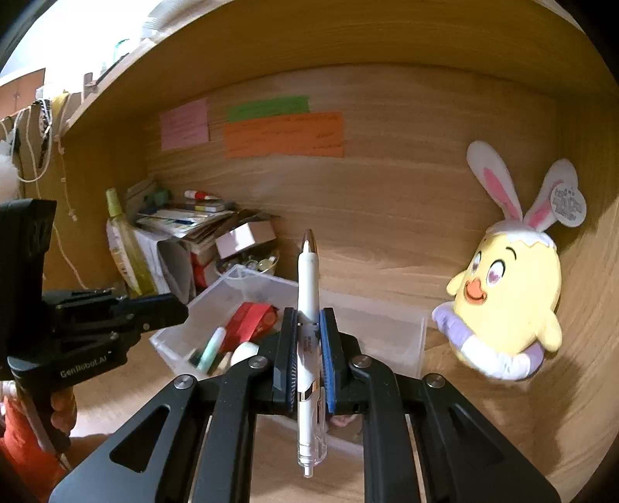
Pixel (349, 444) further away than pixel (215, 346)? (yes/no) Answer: No
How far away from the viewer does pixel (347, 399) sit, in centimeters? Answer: 6.4 centimeters
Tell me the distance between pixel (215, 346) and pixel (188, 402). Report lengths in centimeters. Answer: 21.4 centimeters
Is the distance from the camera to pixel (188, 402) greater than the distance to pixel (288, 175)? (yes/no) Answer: No
